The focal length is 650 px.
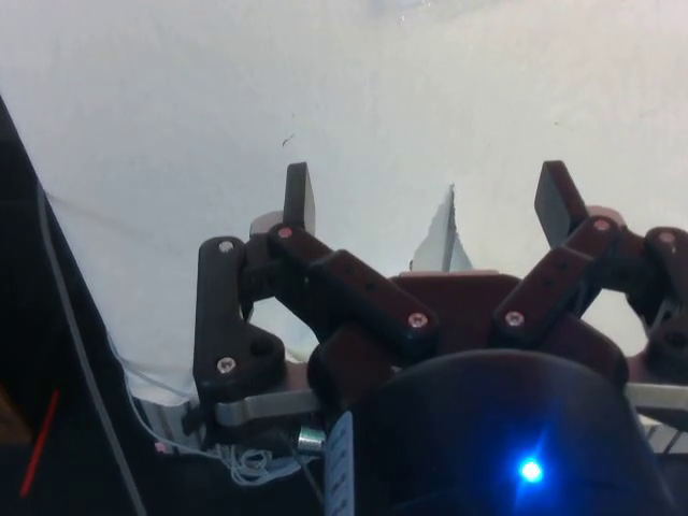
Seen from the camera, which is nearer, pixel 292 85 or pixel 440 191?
pixel 292 85

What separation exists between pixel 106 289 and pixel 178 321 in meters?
0.09

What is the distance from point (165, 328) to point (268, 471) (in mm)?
304

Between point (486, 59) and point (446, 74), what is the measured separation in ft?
0.10

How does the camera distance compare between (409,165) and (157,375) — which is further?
(157,375)

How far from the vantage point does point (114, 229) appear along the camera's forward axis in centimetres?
63.8

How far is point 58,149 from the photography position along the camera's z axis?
1.867 feet

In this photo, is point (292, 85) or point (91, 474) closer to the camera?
point (292, 85)

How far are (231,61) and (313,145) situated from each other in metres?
0.10

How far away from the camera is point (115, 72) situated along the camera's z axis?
1.690 ft

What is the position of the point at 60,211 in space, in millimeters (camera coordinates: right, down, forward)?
(-269, -55, 620)

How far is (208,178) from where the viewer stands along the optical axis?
591 mm

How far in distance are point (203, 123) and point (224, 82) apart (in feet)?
0.14

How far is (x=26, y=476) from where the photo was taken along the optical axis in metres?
0.96

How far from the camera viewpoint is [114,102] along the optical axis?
535mm

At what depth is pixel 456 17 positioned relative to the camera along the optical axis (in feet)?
1.58

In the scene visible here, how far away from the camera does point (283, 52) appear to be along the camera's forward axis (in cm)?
50.2

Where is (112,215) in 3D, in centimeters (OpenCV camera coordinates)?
(-22.2, -5.1, 62.4)

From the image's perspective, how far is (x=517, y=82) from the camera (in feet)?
1.71

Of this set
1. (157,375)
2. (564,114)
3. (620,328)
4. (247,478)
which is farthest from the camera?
(247,478)

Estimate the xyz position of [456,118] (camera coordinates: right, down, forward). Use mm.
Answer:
(92, -125, 544)

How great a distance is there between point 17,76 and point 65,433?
640 mm

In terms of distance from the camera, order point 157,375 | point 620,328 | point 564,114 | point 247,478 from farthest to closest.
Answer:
point 247,478 → point 157,375 → point 620,328 → point 564,114
